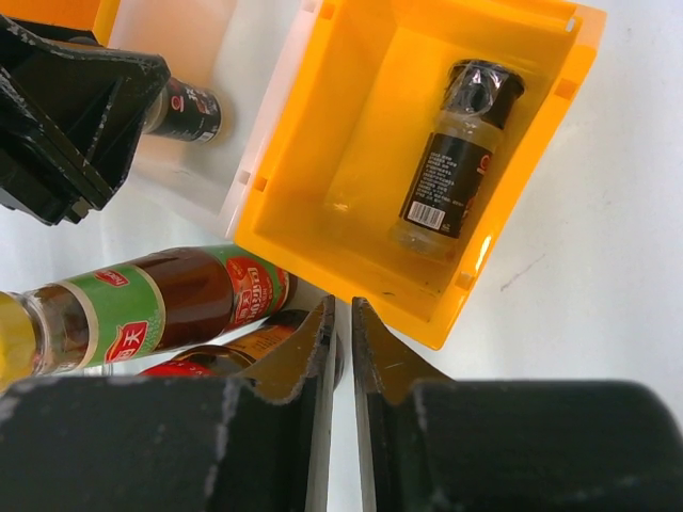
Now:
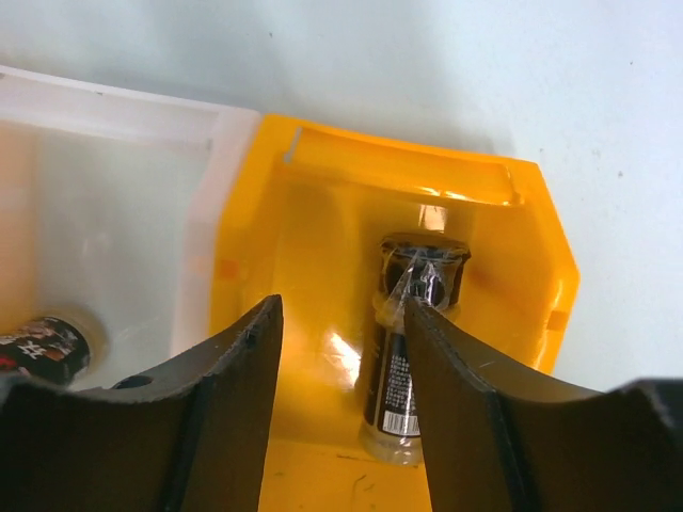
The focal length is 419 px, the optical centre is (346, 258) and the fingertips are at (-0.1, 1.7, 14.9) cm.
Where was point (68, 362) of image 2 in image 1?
[205, 118]
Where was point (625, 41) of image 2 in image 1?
out of view
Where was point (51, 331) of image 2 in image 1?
[205, 95]
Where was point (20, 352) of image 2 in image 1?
[185, 90]
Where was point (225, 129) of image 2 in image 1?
out of view
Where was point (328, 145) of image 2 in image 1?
out of view
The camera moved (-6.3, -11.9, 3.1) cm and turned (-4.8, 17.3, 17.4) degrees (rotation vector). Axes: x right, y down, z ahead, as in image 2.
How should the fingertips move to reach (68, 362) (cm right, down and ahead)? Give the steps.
Same point in image 1: (205, 118)
Lens distortion: small
Corrected for the turn = (205, 118) rotated by (4.8, -17.3, -17.4) degrees = (-16, 129)
Parallax in y = 129 - 362 = -233 px
Pixels from centre = 129 - 258 = -129 px
Depth = (focal length × move down - pixels from centre × move ahead) / parallax = (419 × (-11.9) - (-129) × 3.1) / (-233) = (-4986.1 - (-399.9)) / (-233) = -4586.2 / (-233) = 19.7 cm
Right of the camera ≈ -13.3 cm
Down from the camera ≈ 4.9 cm
Offset = (right, down, depth) - fingertips = (-13.3, 4.9, 19.7) - (-0.1, 1.7, 14.9) = (-13.2, 3.2, 4.8) cm
Between the fingers? no
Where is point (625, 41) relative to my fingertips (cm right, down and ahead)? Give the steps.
Same point in image 1: out of view, so can't triangulate
Depth ≈ 19.9 cm
Right of the camera ≈ 13.5 cm
Down from the camera ≈ -10.5 cm
Offset = (right, down, depth) - fingertips = (13.5, -10.5, 19.9) - (-0.1, 1.7, 14.9) = (13.6, -12.2, 5.0) cm
Between the fingers? no
